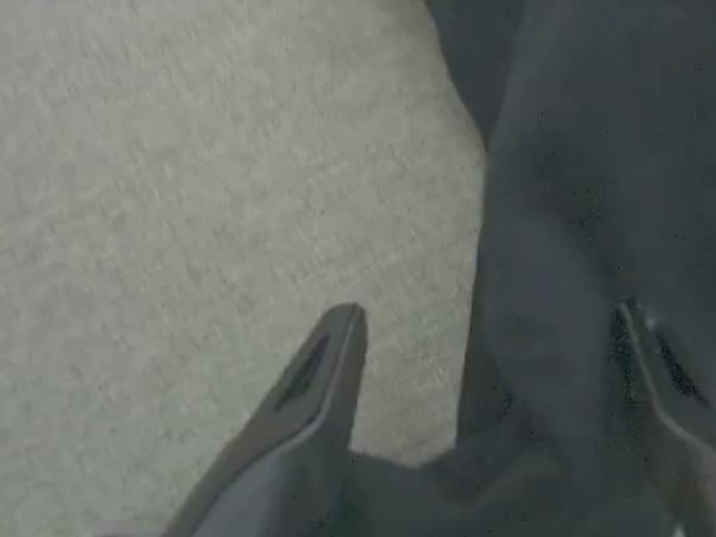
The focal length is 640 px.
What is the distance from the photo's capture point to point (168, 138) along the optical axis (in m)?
0.187

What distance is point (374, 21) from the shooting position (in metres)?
0.187

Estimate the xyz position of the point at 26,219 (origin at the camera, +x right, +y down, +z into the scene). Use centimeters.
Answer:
(-8.8, -1.3, 18.7)

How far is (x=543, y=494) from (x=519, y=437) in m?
0.011

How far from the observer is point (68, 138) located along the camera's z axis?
196 millimetres

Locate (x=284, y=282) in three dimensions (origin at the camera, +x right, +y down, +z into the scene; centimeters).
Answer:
(-1.8, 0.3, 16.0)

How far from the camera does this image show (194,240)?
0.561 feet

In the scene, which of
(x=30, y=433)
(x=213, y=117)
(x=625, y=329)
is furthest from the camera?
(x=213, y=117)

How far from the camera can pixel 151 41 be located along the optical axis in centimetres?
20.6

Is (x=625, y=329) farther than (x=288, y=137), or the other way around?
(x=288, y=137)

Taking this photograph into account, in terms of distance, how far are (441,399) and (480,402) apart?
16 mm

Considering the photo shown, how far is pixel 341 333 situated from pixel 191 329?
0.068 m

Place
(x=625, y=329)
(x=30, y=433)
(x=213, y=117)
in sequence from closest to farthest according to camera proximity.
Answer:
(x=625, y=329) → (x=30, y=433) → (x=213, y=117)

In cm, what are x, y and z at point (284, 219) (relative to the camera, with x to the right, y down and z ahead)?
(-1.8, -1.3, 16.7)

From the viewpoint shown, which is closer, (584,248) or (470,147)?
(584,248)

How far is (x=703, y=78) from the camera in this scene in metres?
0.093

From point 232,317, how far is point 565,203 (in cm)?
8.7

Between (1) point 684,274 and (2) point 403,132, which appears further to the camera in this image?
(2) point 403,132

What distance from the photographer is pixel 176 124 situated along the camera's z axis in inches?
7.42

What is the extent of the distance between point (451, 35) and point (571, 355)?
8.2 cm

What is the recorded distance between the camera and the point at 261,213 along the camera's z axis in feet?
0.556

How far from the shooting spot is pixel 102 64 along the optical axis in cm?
20.7
